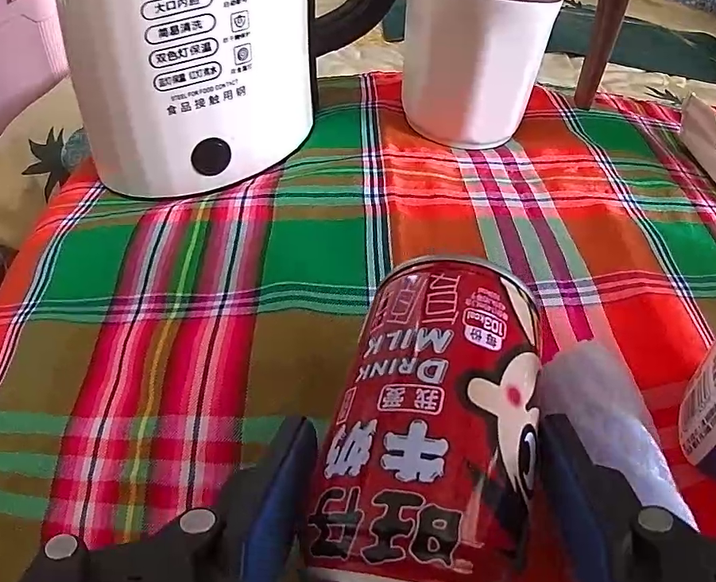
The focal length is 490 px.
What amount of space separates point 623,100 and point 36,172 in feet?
1.979

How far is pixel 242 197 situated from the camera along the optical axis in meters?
0.228

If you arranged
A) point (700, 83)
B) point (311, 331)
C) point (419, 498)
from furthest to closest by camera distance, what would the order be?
1. point (700, 83)
2. point (311, 331)
3. point (419, 498)

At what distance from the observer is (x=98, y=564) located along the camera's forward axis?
0.068 metres

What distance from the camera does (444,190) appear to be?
23.4cm

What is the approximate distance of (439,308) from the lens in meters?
0.114

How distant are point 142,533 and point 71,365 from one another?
0.075 metres

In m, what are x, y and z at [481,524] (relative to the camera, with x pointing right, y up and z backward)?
(0.022, -0.044, -0.082)

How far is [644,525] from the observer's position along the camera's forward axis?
6.5 centimetres

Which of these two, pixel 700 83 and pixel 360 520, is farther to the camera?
pixel 700 83

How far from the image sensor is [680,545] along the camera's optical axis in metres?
0.058

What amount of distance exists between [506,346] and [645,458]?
0.163 feet

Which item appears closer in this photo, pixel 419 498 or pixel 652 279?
pixel 419 498

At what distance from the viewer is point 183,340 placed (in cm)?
17.1

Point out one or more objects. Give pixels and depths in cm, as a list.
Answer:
- white-and-brown mug [482,29]: 20.9 cm
- white kettle [188,5]: 17.5 cm
- plaid tablecloth [156,299]: 18.6 cm

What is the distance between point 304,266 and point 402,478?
4.83 inches

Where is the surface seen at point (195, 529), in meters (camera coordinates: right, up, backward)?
(-0.030, -0.041, -0.075)

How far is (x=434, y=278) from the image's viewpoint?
0.122m
